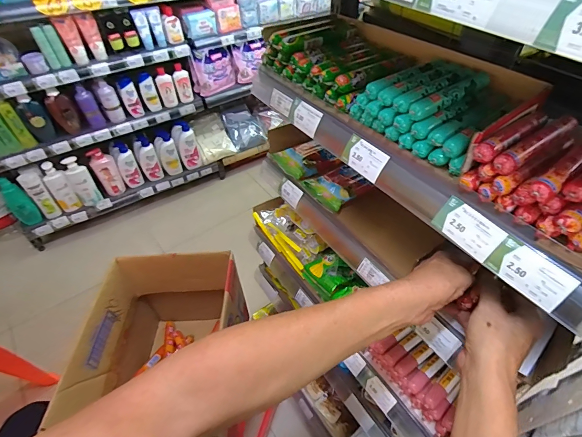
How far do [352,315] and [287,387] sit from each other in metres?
0.092

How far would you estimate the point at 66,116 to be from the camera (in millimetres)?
1256

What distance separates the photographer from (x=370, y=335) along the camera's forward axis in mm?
350

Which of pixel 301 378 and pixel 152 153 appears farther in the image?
pixel 152 153

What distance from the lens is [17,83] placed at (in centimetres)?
110.6

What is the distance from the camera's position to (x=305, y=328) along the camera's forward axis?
0.321m

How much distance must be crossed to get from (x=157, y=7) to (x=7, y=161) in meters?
0.755

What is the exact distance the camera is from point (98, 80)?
127.0 centimetres

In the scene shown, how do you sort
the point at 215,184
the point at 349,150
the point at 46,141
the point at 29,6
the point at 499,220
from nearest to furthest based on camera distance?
the point at 499,220, the point at 349,150, the point at 29,6, the point at 46,141, the point at 215,184

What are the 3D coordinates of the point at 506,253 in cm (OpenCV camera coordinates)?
(22.0, 3.6, 33.3)

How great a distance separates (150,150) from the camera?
4.843 ft

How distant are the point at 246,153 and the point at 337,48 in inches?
49.37

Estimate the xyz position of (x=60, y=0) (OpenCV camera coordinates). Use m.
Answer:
(-0.734, -0.694, 1.105)

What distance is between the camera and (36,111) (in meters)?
1.192

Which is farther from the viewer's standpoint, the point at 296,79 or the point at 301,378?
the point at 296,79

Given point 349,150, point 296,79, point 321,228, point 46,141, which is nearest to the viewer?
point 349,150

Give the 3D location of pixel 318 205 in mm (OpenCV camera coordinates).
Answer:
(53, -24, 625)

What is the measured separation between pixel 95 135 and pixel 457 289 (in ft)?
4.598

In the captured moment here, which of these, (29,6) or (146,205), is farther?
(146,205)

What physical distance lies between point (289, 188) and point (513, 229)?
0.435 metres

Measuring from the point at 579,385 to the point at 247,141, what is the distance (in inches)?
64.65

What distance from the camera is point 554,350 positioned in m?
0.419

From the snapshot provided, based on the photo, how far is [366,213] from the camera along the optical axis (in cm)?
64.4
